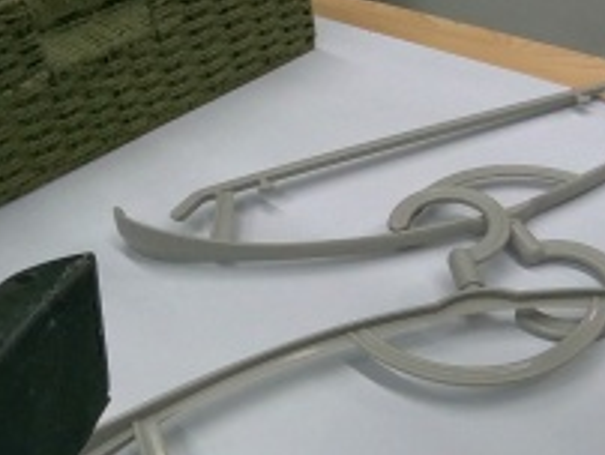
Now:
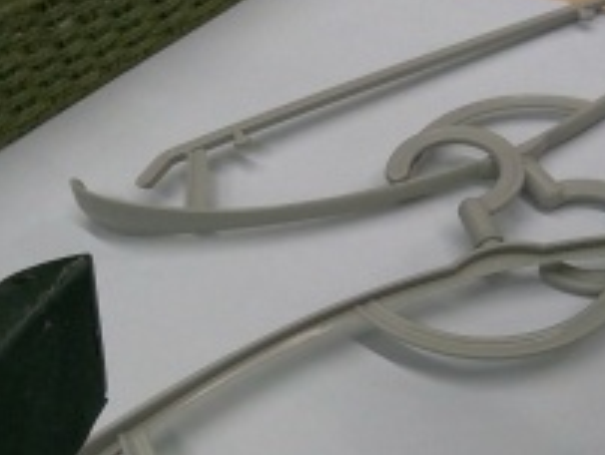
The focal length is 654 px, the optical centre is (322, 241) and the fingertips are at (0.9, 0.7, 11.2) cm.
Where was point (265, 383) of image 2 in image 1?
[264, 392]
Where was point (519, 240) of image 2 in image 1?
[499, 287]
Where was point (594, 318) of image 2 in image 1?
[557, 357]
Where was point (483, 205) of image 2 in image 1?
[470, 255]
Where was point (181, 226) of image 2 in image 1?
[205, 254]
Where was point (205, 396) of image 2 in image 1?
[211, 396]
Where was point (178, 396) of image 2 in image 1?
[189, 393]
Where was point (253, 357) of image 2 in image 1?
[255, 368]
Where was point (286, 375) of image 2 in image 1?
[282, 387]
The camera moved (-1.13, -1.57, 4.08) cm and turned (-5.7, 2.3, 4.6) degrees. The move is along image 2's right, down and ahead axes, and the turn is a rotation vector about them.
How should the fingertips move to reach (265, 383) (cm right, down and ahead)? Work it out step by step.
Match in image 1: (264, 392)
Lens distortion: small
With the camera's turn undone = (264, 392) rotated by (5.7, -2.3, -4.6) degrees = (248, 330)
Parallax in y = 330 - 383 = -53 px
Pixels from centre = 330 - 241 = 89 px
Depth = (focal length × move down - pixels from centre × move ahead) / parallax = (654 × (-1.57) - 89 × 4.08) / (-53) = (-1026.78 - 363.12) / (-53) = -1389.9 / (-53) = 26.2 cm
Right of the camera = (x - centre x) × depth / focal length = (265 - 322) × 26.2 / 654 = -2.3 cm
Down from the camera = (y - centre y) × depth / focal length = (383 - 241) × 26.2 / 654 = 5.7 cm
Offset = (right, down, depth) - fingertips = (-2.3, 5.7, 26.2) - (0.9, 0.7, 11.2) = (-3.2, 5.0, 15.0) cm
Between the fingers? no
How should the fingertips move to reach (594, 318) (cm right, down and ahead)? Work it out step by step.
Match in image 1: (557, 357)
Lens distortion: small
With the camera's turn undone = (557, 357) rotated by (5.7, -2.3, -4.6) degrees = (531, 272)
Parallax in x = 531 - 594 = -63 px
Pixels from centre = 531 - 322 = 209 px
Depth = (focal length × move right - pixels from centre × move ahead) / parallax = (654 × (-1.13) - 209 × 4.08) / (-63) = (-739.02 - 852.72) / (-63) = -1591.74 / (-63) = 25.3 cm
Right of the camera = (x - centre x) × depth / focal length = (594 - 322) × 25.3 / 654 = 10.5 cm
Down from the camera = (y - centre y) × depth / focal length = (318 - 241) × 25.3 / 654 = 3.0 cm
Offset = (right, down, depth) - fingertips = (10.5, 3.0, 25.3) - (0.9, 0.7, 11.2) = (9.6, 2.3, 14.1) cm
Between the fingers? no
